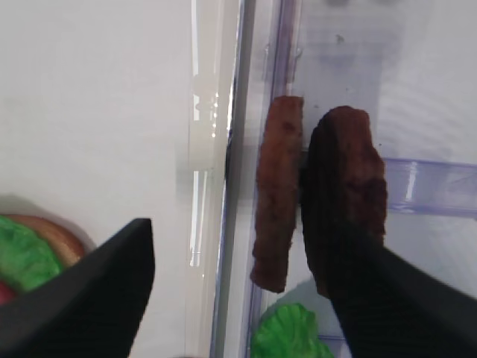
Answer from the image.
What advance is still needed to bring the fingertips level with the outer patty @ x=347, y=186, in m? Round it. Roughly 0.02 m ahead of the tips.
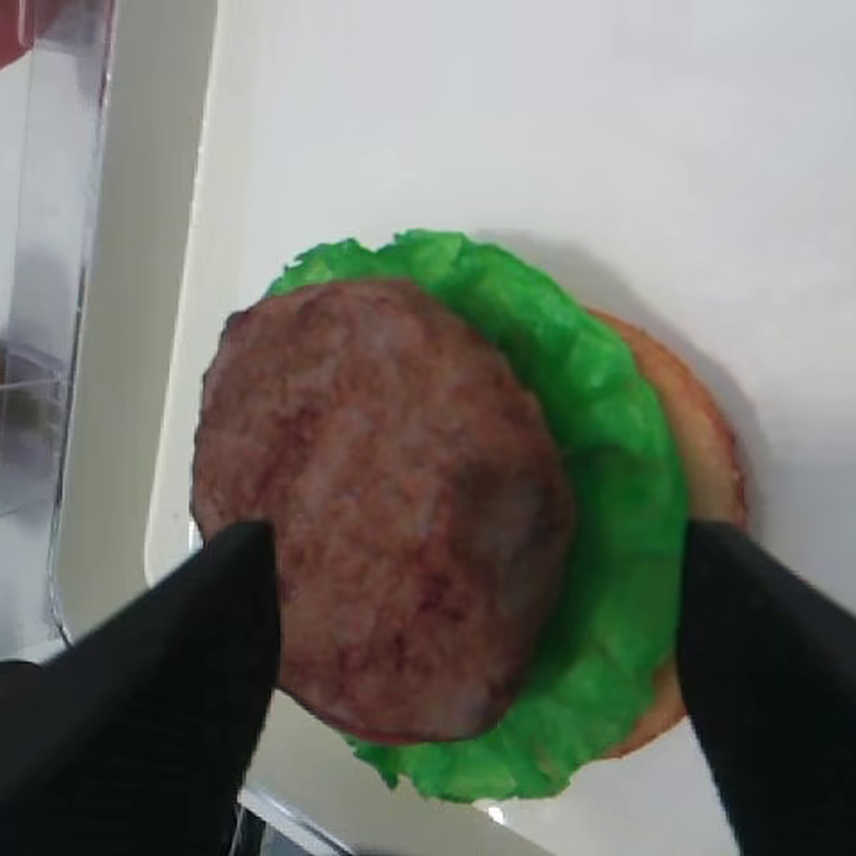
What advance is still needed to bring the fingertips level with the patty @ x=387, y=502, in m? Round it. Roughly 0.04 m ahead of the tips.
